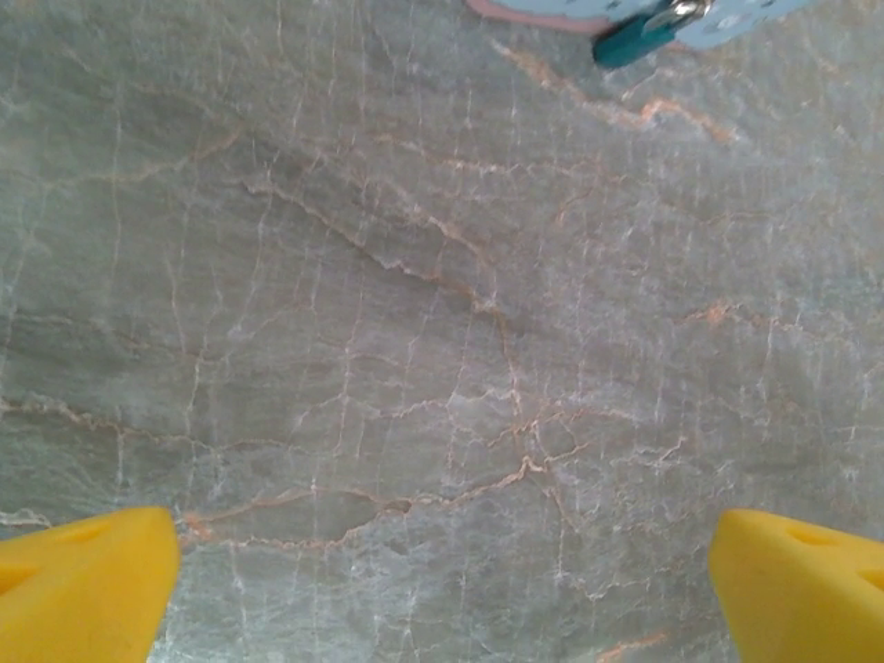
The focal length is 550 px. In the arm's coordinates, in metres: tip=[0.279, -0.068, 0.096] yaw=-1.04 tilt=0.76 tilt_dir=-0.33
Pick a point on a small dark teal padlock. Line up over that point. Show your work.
Small dark teal padlock: at (637, 37)
Spot straight below the gripper: (278, 453)
Offset right in the picture ≈ 0.145 m
Offset up in the picture ≈ 0.160 m
Picture right, in the arm's axes = (cos(yaw), sin(yaw)) = (cos(-1.04), sin(-1.04)) = (0.506, -0.862)
Picture up, in the arm's axes = (-sin(yaw), cos(yaw)) = (0.862, 0.506)
Move = offset right · picture right + offset up · picture up = 0.145 · (0.506, -0.862) + 0.160 · (0.862, 0.506) = (0.211, -0.044) m
Target = tip + move = (0.279, -0.068) + (0.211, -0.044) = (0.490, -0.112) m
Distance to move = √(0.211² + (-0.044)²) = 0.216 m
Lined up before the move (within 0.02 m)? 0.216 ≥ 0.02, so no
